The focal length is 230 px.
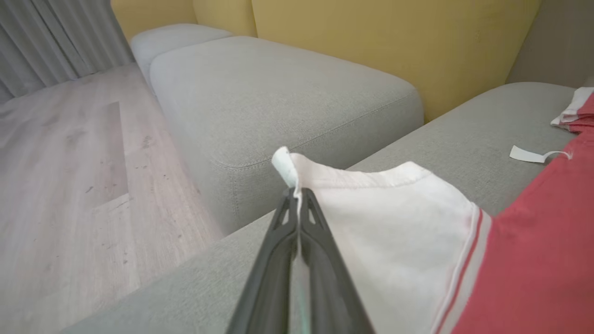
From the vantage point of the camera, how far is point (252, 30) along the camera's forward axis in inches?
49.40

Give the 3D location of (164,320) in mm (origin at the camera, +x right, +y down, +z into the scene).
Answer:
(-109, 118, 182)

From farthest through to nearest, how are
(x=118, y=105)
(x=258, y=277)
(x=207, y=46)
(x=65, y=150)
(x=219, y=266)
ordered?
(x=118, y=105), (x=65, y=150), (x=207, y=46), (x=219, y=266), (x=258, y=277)

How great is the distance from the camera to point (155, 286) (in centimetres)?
21.1

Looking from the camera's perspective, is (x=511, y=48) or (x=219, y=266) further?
(x=511, y=48)

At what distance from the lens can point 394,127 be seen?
516mm

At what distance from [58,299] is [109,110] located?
4.559ft

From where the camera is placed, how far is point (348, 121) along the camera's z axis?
0.46 m

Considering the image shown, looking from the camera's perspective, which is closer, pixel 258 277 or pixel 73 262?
pixel 258 277

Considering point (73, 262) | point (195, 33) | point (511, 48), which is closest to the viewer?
point (511, 48)

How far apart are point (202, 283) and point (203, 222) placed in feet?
1.82

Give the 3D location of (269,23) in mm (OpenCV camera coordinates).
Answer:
(-133, -754, 1095)

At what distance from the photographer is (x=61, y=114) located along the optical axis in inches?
61.33

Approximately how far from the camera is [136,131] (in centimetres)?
123.6

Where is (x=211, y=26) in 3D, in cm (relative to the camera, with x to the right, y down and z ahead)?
(-66.3, -116.7, 172.3)

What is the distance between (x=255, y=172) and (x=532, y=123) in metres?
0.43

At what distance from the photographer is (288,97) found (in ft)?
1.64

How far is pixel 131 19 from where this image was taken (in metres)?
1.90

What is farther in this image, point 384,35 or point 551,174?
point 384,35

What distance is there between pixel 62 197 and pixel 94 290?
541 mm

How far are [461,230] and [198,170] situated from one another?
1.482 ft

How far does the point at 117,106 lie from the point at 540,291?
6.846 ft

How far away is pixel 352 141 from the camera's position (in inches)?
18.33
